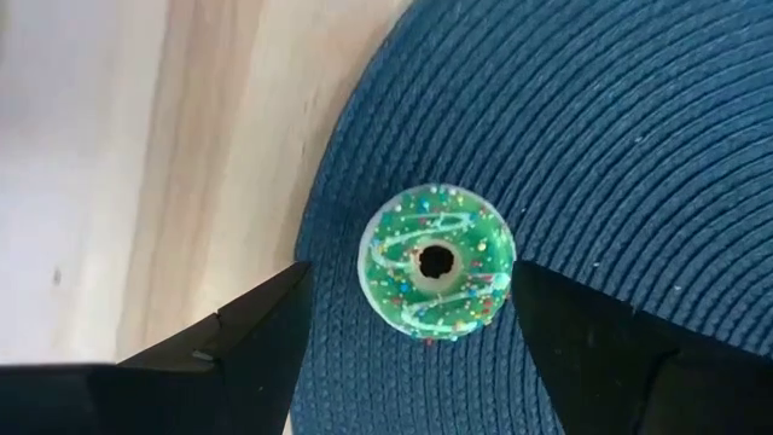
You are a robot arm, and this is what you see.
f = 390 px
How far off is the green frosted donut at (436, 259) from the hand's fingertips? Around 0.017 m, I'd say.
